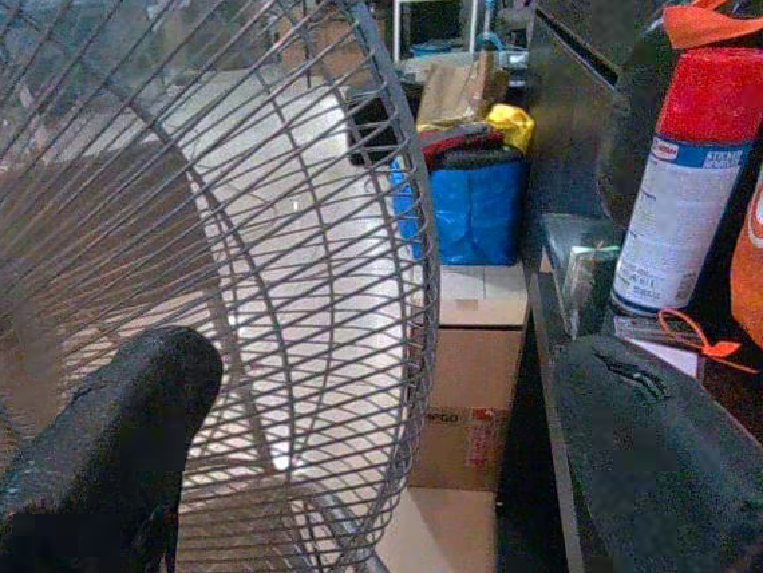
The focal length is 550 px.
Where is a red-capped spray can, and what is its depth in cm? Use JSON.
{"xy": [711, 117], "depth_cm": 37.2}
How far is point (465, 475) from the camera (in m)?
1.003
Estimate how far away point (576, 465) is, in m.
0.093
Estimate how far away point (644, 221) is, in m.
0.437
